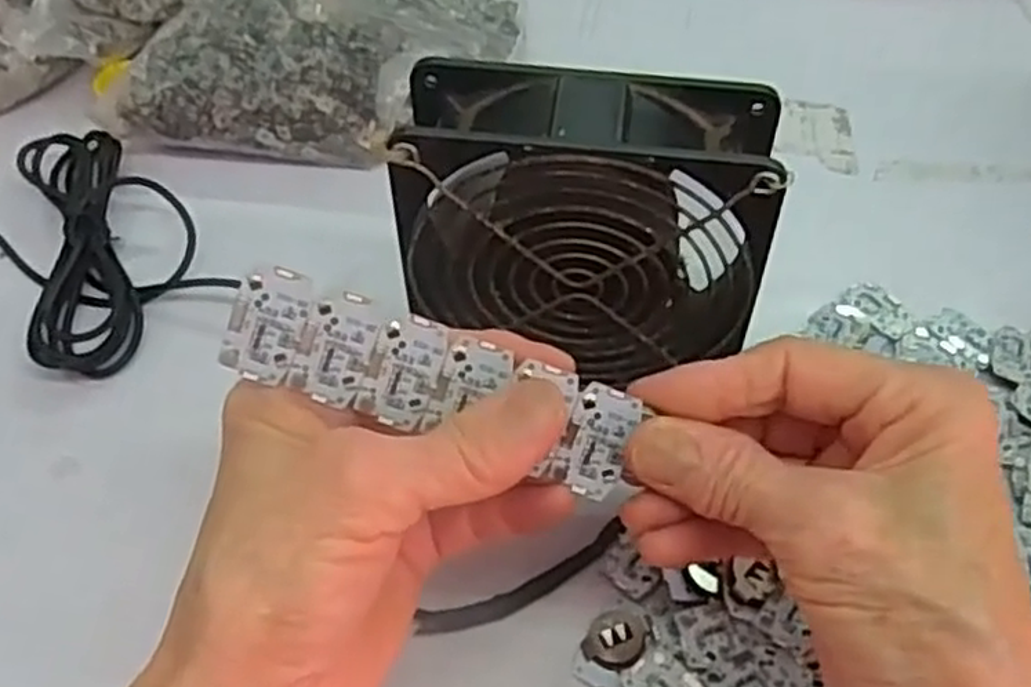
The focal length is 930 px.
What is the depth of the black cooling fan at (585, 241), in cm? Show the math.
Edge pixels: (388, 180), (787, 180)
Physical size ≈ 13.8 cm
Size in pixels = 787 - 388 = 399 px
Distance from the camera = focal length · physical size / size in pixels = 930 · 13.8 / 399 = 32.2 cm
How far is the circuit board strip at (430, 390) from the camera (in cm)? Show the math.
Edge pixels: (230, 312), (624, 451)
Physical size ≈ 10.8 cm
Size in pixels = √((624 - 230)² + (451 - 312)²) = 418 px
Distance from the camera = focal length · physical size / size in pixels = 930 · 10.8 / 418 = 24.0 cm
